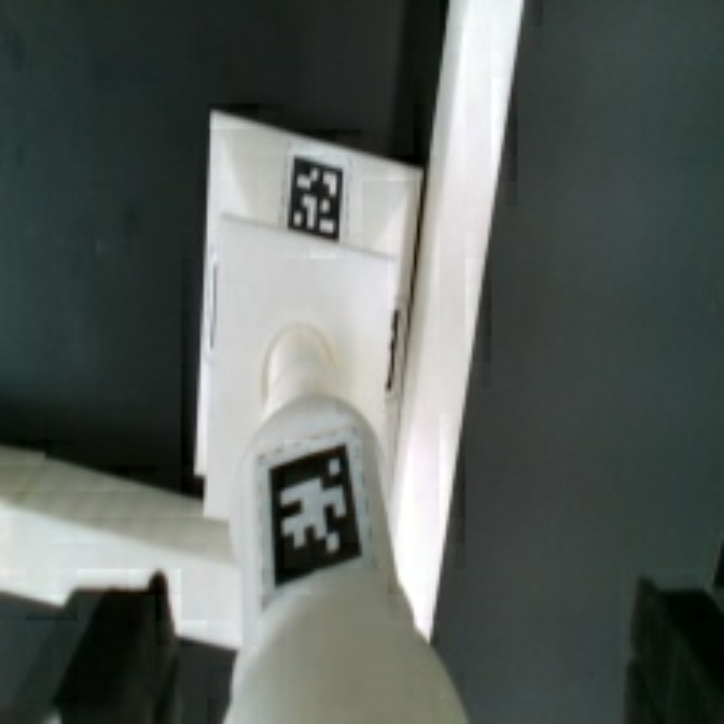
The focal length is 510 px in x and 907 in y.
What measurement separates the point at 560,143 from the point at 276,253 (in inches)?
5.29

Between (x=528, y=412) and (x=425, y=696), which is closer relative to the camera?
(x=425, y=696)

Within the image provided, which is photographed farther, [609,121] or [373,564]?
[609,121]

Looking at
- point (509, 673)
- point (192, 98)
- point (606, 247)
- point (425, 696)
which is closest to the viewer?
point (425, 696)

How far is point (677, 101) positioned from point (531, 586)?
0.460ft

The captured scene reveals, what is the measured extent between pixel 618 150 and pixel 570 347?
52mm

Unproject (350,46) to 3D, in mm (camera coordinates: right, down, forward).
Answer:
(-7, -71, 210)

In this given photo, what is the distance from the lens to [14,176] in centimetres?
20.7

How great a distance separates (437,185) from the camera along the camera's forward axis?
196 millimetres

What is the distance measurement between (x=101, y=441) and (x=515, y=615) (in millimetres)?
198

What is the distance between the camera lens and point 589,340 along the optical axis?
0.236 m

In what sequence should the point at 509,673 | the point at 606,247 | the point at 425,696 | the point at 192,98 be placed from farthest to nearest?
the point at 509,673 > the point at 606,247 > the point at 192,98 > the point at 425,696

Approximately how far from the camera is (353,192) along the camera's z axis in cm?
20.3

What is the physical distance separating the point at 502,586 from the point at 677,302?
0.110 metres

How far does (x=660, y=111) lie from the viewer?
0.224 meters

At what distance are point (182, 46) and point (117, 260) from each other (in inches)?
2.24

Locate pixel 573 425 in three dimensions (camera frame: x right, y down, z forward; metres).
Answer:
(0.097, 0.018, 0.241)

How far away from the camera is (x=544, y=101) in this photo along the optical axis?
21.9 centimetres

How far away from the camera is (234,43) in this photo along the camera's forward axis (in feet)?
0.676

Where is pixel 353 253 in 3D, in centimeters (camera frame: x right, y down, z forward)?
(-0.4, -1.8, 15.8)

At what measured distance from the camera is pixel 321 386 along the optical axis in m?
0.151

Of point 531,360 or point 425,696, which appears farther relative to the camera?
point 531,360

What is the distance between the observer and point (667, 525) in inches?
9.94
